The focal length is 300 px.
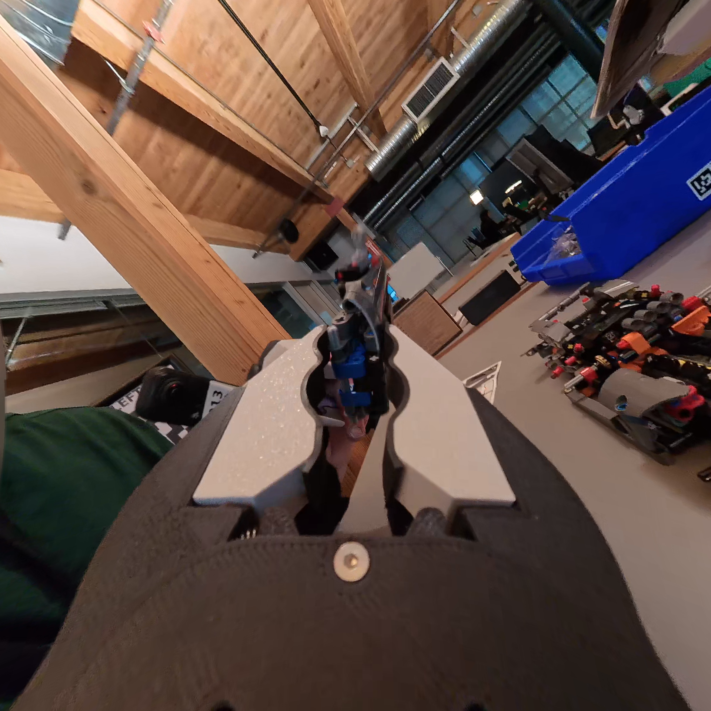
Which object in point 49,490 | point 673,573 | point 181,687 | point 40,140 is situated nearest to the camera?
point 181,687

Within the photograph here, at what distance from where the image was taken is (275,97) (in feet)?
10.447

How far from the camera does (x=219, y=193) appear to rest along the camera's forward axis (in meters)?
3.695

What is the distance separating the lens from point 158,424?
2.405 feet

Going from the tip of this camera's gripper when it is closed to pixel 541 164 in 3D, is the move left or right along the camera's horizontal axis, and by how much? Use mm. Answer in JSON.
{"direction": "right", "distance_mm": 843}

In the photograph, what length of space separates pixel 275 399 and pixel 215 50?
3.576 meters

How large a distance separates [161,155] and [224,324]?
307.3 cm

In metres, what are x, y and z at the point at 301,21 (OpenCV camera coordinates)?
(-0.495, -3.048, 2.724)

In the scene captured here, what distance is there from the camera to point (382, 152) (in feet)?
14.140

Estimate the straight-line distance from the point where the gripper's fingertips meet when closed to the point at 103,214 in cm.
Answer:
94.5

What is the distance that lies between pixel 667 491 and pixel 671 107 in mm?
2742

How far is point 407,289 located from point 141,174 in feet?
14.047

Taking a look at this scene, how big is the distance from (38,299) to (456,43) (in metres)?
5.674

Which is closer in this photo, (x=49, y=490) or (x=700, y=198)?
(x=49, y=490)

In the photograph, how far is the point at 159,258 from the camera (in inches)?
29.55

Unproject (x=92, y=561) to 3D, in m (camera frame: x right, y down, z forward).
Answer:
(-0.047, 0.037, 0.053)

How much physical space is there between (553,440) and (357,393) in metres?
0.192

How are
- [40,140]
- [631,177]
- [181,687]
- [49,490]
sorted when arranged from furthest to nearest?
[40,140], [631,177], [49,490], [181,687]

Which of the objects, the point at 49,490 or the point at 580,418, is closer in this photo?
the point at 580,418

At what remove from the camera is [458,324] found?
0.745 meters

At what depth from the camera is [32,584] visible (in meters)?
0.231

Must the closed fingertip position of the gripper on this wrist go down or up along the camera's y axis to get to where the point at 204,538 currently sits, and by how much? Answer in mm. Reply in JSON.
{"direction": "down", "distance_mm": 49}

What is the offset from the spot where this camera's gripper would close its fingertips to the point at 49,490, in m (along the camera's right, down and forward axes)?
(-0.285, 0.140, 0.125)

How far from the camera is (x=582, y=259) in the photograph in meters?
0.386

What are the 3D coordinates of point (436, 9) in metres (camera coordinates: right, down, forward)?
(0.970, -4.134, 3.559)

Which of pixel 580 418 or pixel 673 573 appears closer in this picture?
pixel 673 573

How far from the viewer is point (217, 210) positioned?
3.934 m
